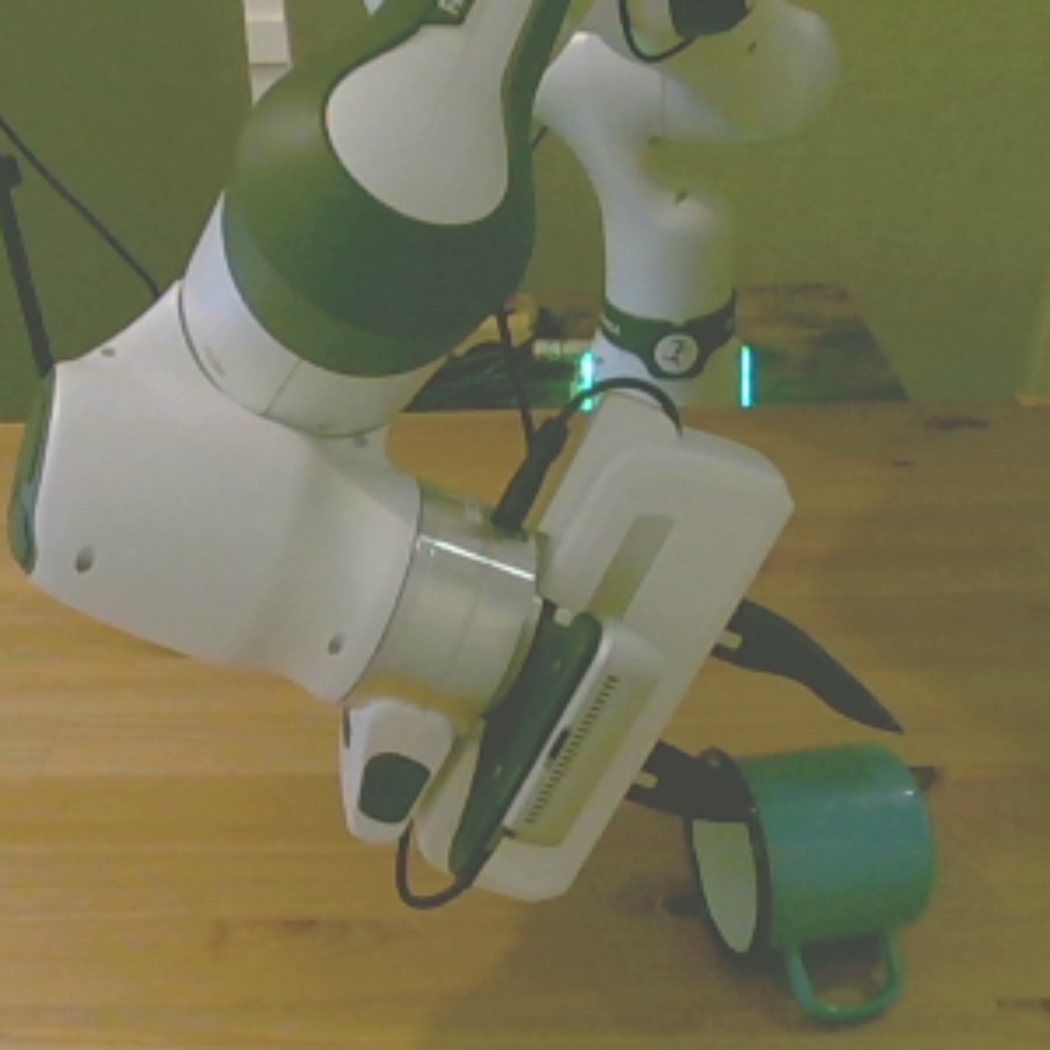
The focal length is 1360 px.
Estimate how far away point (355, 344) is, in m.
0.430
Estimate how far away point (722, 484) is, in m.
0.475
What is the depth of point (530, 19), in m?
0.497
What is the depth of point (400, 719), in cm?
47.4
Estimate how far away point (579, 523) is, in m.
0.475
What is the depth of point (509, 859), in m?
0.533
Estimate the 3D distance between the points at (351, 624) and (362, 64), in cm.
18.0
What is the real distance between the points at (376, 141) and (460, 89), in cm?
4.8
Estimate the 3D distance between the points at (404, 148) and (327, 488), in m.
0.115
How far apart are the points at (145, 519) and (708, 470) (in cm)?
19.1
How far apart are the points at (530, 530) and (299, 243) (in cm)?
14.1
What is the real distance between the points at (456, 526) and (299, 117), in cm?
14.5
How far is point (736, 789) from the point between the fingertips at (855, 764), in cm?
5.2
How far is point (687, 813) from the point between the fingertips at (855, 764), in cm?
7.5
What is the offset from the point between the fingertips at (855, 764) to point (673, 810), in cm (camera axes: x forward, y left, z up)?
-1.7, 7.7, -1.5
